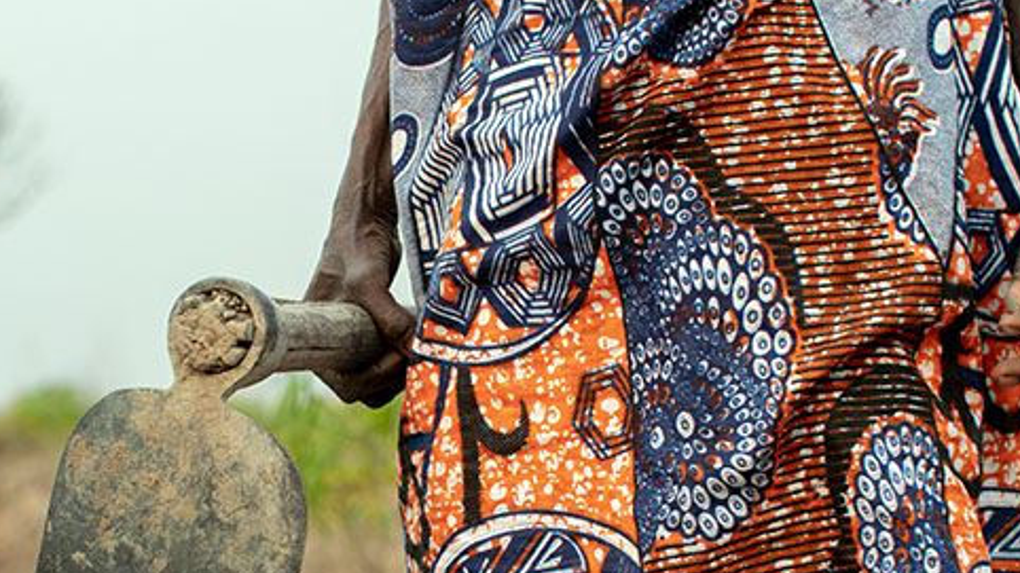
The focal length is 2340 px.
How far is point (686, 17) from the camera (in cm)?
144.4
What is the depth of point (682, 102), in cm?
144.1
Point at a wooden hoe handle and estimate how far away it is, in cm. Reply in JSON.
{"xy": [263, 335], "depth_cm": 144.7}
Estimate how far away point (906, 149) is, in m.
1.441
